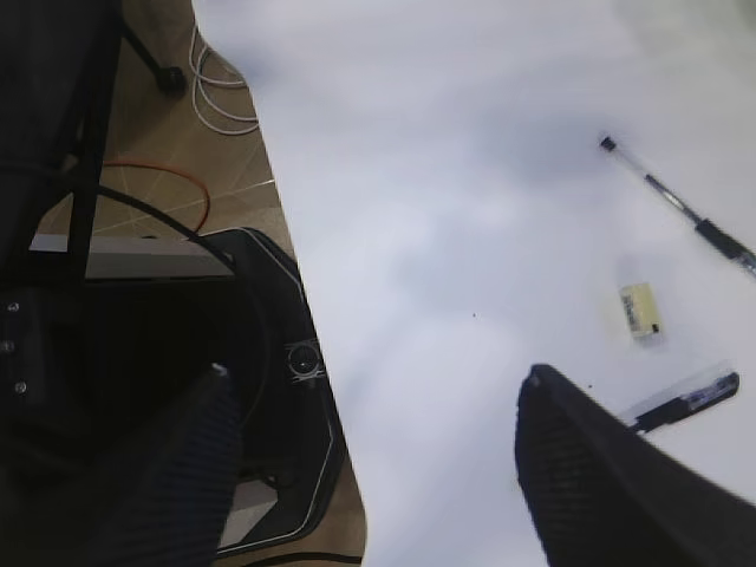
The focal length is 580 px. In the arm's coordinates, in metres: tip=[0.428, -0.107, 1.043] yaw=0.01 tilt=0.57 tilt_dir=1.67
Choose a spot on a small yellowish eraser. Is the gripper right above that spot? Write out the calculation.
Small yellowish eraser: at (639, 301)
Spot straight below the gripper: (391, 353)
Gap right in the picture ≈ 0.152 m
Gap up in the picture ≈ 0.030 m
Picture right, in the arm's axes = (cos(yaw), sin(yaw)) = (cos(0.01), sin(0.01)) = (1.000, 0.010)
Picture up, in the arm's axes = (-sin(yaw), cos(yaw)) = (-0.010, 1.000)
Move = gap right × picture right + gap up × picture up = 0.152 × (1.000, 0.010) + 0.030 × (-0.010, 1.000) = (0.152, 0.032) m
New position = tip + move = (0.428, -0.107) + (0.152, 0.032) = (0.580, -0.075) m
Length of the move = √(0.152² + 0.032²) = 0.155 m
Lined up (within 0.02 m)? 0.155 ≥ 0.02, so no
